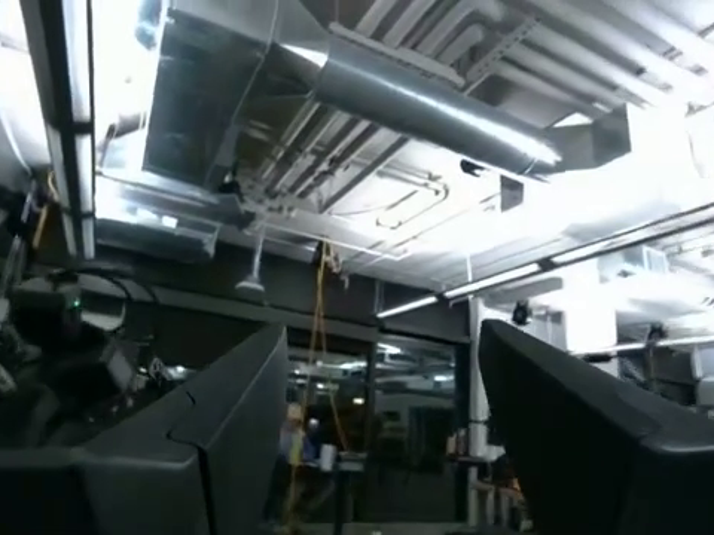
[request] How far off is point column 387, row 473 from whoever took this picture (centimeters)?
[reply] 478.7 cm.
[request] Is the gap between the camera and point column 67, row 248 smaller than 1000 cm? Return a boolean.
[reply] True
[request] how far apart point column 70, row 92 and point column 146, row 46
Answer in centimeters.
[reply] 43.9 cm.
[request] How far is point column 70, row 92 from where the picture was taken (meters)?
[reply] 2.231 m.
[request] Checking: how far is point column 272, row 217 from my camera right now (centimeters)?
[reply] 415.2 cm.
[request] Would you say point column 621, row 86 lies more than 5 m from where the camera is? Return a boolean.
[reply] False
